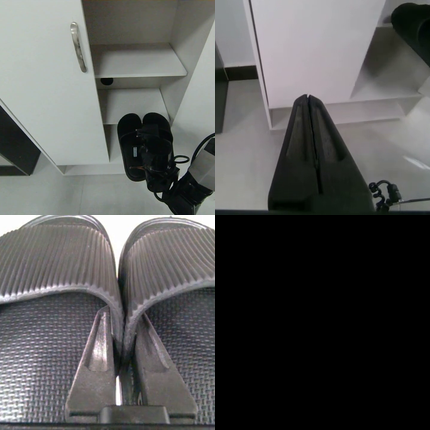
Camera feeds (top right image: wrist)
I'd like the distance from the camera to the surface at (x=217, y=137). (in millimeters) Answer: I'd say 511mm.
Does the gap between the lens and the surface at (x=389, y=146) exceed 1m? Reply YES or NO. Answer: NO
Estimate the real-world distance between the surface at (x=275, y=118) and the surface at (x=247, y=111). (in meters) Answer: 0.096m or so.
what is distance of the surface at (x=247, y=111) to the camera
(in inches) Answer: Its depth is about 22.5in.
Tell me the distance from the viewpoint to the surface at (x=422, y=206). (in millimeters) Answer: Depth: 507mm.
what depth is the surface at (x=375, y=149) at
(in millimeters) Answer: 571mm.
